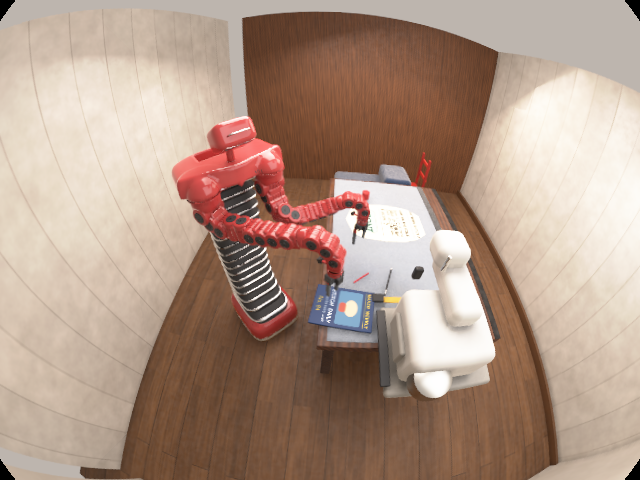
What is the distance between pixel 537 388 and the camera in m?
1.263

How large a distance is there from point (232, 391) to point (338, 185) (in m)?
2.057

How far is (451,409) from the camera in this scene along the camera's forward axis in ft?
4.398

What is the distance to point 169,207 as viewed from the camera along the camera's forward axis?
1937mm

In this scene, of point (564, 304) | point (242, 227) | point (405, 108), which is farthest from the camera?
point (405, 108)

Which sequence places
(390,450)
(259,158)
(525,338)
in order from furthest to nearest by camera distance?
1. (525,338)
2. (390,450)
3. (259,158)

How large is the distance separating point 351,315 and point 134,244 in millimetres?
1738

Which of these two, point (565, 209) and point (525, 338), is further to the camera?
point (525, 338)

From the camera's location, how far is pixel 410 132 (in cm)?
308.1

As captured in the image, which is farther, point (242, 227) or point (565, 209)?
point (565, 209)

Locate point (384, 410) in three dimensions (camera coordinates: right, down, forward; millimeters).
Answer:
(492, 1301, 1406)

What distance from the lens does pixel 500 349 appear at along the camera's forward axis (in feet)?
5.472

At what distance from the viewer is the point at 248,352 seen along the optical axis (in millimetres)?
1741

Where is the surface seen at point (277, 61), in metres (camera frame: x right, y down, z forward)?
(-0.578, -2.430, 2.499)

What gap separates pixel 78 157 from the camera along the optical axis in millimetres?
818

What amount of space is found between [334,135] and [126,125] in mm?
2751

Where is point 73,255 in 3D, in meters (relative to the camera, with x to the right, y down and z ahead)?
(-1.531, 0.096, 0.866)

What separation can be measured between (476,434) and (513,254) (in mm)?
2119

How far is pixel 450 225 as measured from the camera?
184.0cm

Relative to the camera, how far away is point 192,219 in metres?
2.392

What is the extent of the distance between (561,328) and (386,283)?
202.3 cm

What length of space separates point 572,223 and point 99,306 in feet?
13.174
